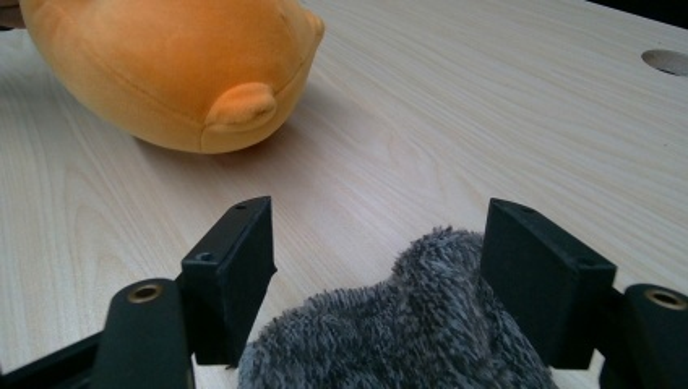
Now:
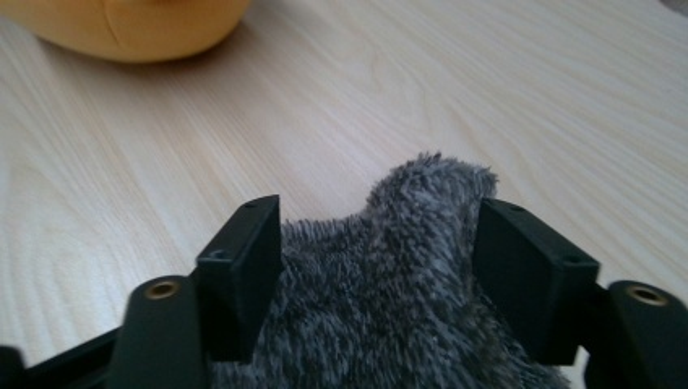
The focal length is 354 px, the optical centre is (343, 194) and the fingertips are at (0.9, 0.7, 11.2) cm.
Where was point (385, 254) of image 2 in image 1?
[410, 316]
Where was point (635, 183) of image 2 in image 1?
[642, 235]
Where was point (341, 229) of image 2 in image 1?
[372, 295]
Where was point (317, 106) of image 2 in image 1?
[343, 184]
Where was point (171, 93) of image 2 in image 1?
[220, 183]
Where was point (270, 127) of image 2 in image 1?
[303, 205]
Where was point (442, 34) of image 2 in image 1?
[447, 111]
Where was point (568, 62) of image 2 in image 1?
[566, 126]
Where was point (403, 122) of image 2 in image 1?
[419, 193]
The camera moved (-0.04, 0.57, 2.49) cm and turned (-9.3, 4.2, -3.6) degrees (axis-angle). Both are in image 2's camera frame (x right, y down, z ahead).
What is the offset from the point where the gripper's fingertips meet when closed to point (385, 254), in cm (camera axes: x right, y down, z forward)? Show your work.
Match in image 1: (410, 316)
Lens distortion: small
With the camera's turn undone = (410, 316) rotated by (9.3, -4.2, 3.6) degrees = (376, 257)
Shift in x = 376 - 385 = -9 px, too small to triangulate
Depth ~ 10.5 cm
Right of the camera = (x - centre x) * depth / focal length = (385 - 343) * 10.5 / 354 = 1.2 cm
Down from the camera = (y - centre y) * depth / focal length = (254 - 194) * 10.5 / 354 = 1.8 cm
From the fingertips = (right, down, depth) - fingertips = (1.2, 1.8, 10.5) - (0.9, 0.7, 11.2) = (0.3, 1.1, -0.7) cm
Would the fingertips close on that exact spot? yes
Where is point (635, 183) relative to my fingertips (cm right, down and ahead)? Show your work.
Match in image 1: (642, 235)
Lens distortion: small
With the camera's turn undone = (642, 235) rotated by (9.3, -4.2, 3.6) degrees = (596, 193)
Shift in x = 596 - 635 = -39 px
Pixels from centre = 596 - 343 = 253 px
Depth = (focal length * move right - pixels from centre * move ahead) / shift = (354 * (-0.04) - 253 * 2.49) / (-39) = (-14.16 - 629.97) / (-39) = -644.13 / (-39) = 16.5 cm
Right of the camera ~ 13.8 cm
Down from the camera ~ -0.5 cm
From the fingertips = (right, down, depth) - fingertips = (13.8, -0.5, 16.5) - (0.9, 0.7, 11.2) = (12.9, -1.2, 5.3) cm
Would the fingertips close on that exact spot? no
